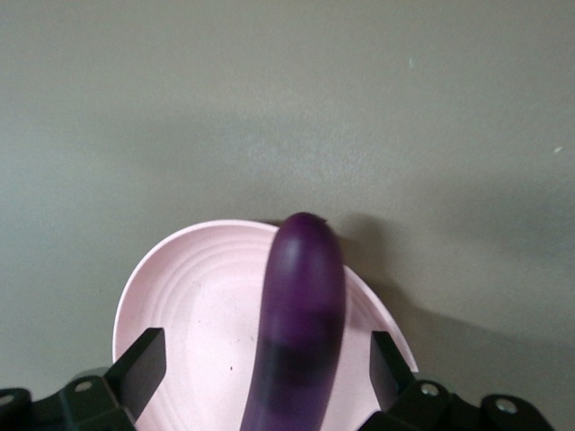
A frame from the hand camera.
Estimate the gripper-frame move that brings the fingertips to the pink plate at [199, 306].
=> 4.9 cm to the left, then 0.1 cm up, then 6.0 cm forward
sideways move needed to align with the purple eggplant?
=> 1.5 cm to the right
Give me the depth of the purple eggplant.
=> 14.1 cm
